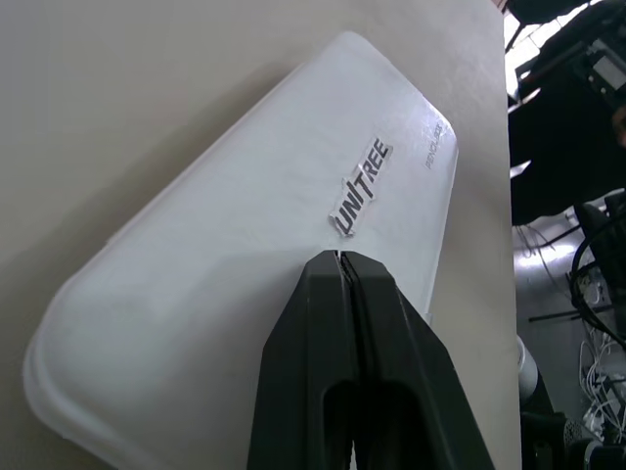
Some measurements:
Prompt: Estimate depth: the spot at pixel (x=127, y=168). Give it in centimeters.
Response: 10.6 cm

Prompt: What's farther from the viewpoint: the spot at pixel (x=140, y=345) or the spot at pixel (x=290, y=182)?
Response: the spot at pixel (x=290, y=182)

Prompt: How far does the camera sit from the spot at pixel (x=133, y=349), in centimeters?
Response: 7.1 cm

